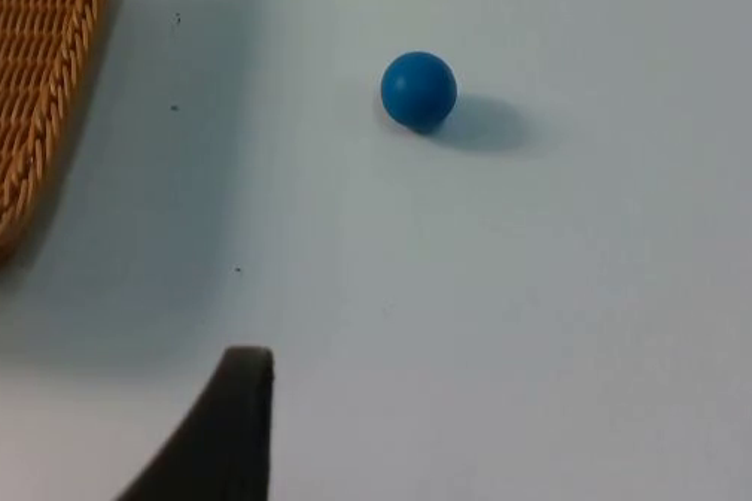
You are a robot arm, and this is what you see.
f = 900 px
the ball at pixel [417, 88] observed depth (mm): 482
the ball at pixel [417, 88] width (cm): 4
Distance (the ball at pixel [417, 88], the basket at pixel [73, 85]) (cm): 18
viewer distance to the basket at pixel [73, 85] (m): 0.45
